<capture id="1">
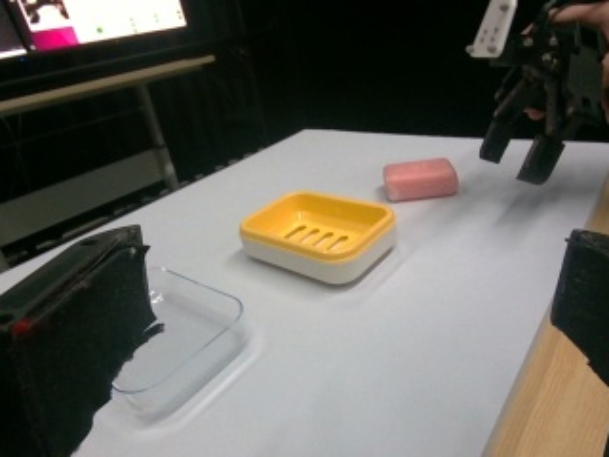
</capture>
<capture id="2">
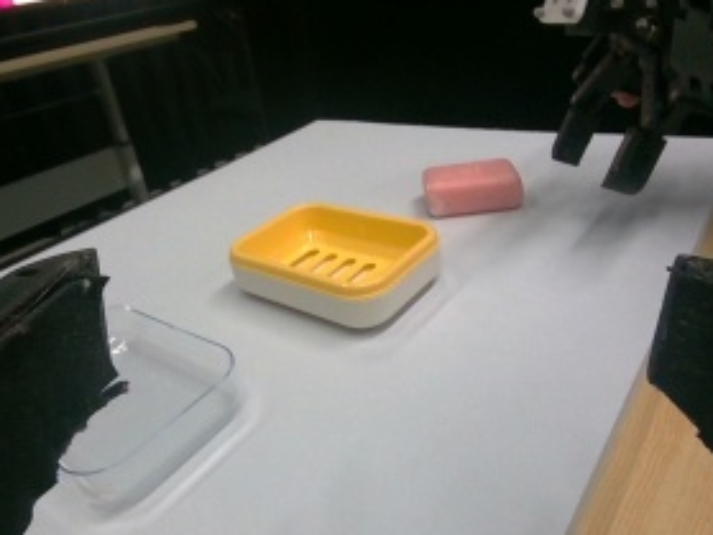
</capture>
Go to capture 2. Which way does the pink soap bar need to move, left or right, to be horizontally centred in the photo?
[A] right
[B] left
[B]
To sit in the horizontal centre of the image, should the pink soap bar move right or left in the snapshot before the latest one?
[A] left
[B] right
[A]
